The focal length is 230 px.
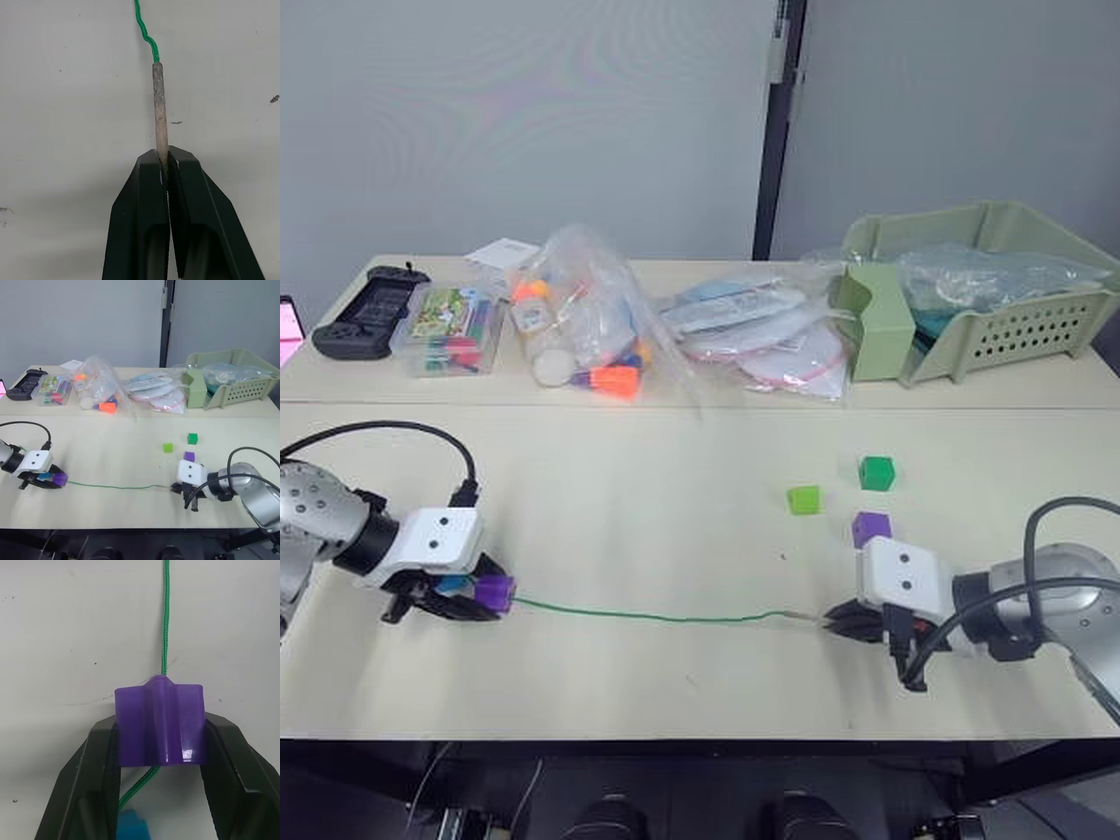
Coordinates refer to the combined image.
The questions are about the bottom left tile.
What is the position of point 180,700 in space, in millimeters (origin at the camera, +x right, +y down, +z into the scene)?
(15, 0, 83)

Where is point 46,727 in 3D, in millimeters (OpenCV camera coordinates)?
(-43, 12, 105)

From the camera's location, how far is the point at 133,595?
0.117m

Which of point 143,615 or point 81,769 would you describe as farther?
point 143,615

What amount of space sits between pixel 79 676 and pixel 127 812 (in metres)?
0.064

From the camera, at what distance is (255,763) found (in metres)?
0.064

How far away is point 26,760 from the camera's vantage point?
0.101 m

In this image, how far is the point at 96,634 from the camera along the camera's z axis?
4.49 inches

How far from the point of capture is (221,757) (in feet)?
0.222

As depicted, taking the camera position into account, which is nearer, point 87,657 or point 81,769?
point 81,769

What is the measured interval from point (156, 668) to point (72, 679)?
0.041 m

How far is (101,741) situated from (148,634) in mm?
63

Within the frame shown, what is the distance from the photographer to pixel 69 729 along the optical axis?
4.12 inches

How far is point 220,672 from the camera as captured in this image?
0.349 feet

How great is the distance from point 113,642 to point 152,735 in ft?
0.186

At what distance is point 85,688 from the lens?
0.357 ft

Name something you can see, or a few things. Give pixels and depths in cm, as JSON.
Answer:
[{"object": "bright blue block", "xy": [132, 829], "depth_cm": 8.6}, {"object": "purple block", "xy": [160, 720], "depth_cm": 7.6}]

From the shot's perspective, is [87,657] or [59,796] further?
[87,657]
